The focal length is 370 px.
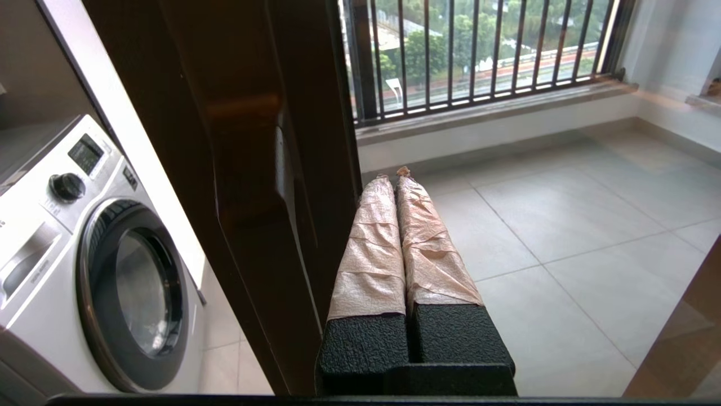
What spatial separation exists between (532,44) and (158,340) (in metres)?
2.31

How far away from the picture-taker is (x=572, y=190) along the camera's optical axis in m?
1.99

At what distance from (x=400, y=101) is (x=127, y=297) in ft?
5.67

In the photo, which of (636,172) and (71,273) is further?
(636,172)

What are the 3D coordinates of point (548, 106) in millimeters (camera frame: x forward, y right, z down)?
(2221, 1146, -621)

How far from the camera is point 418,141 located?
7.264 feet

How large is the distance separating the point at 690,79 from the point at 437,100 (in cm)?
140.3

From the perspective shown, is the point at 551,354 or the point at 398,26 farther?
the point at 398,26

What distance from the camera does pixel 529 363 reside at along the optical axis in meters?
1.22

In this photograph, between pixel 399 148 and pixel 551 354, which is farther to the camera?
pixel 399 148

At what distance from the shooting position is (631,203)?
5.899 ft

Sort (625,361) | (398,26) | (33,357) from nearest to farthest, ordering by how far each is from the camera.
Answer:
(33,357)
(625,361)
(398,26)

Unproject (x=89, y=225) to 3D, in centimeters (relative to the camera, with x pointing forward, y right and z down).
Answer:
(75.3, -56.6, 3.5)

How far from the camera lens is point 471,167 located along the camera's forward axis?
224.6 cm

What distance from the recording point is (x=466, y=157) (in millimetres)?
2323

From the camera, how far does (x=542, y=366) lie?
1.21m

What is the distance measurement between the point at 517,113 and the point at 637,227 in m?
0.91

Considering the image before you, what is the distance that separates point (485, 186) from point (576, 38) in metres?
1.02

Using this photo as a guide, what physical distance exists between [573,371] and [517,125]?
1.52 metres

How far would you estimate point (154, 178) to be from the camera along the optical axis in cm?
124.9

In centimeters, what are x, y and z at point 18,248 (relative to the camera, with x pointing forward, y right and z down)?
(58.6, -55.4, 6.4)

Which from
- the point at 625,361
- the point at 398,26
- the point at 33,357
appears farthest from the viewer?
the point at 398,26

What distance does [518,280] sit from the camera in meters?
1.53
